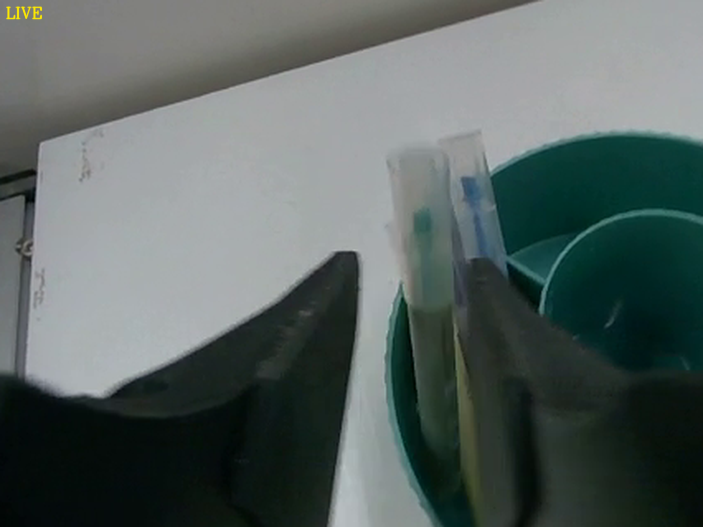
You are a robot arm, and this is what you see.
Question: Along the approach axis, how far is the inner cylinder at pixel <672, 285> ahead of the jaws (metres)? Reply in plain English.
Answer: About 0.023 meters.

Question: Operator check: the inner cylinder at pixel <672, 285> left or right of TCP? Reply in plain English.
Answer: For the inner cylinder at pixel <672, 285>, it's right.

